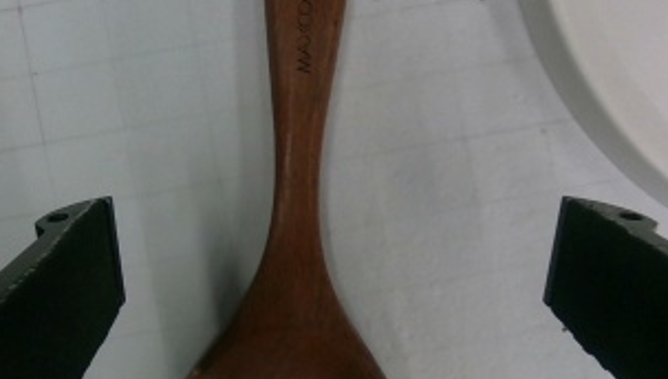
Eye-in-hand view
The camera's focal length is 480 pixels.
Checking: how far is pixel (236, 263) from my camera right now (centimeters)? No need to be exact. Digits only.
14
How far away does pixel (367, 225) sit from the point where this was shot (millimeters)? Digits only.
140
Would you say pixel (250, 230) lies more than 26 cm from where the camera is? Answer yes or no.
No.
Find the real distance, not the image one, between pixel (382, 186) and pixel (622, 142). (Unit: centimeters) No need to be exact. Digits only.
7
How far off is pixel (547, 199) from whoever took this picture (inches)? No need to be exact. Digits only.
6
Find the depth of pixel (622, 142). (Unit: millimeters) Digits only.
140
